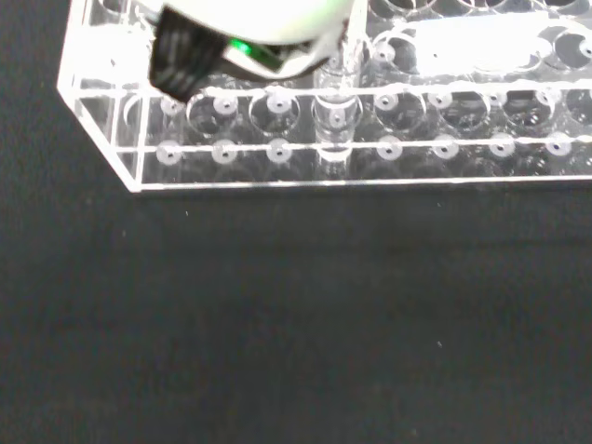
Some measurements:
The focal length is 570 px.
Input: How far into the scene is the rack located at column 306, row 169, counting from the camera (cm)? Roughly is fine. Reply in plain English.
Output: Seen from the camera, the rack located at column 306, row 169 lies at a depth of 25 cm.
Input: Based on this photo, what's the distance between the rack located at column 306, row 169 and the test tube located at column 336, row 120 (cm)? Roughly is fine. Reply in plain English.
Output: The Euclidean distance from the rack located at column 306, row 169 to the test tube located at column 336, row 120 measures 3 cm.
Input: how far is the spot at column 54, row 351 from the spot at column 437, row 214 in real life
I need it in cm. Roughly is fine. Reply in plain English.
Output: The estimated distance from the spot at column 54, row 351 to the spot at column 437, row 214 is 17 cm.
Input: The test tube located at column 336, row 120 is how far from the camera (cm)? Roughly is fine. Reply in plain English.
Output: The scene depth at the test tube located at column 336, row 120 is 22 cm.
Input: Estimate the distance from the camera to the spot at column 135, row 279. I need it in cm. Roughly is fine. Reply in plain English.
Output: In this image, the depth of the spot at column 135, row 279 is roughly 24 cm.
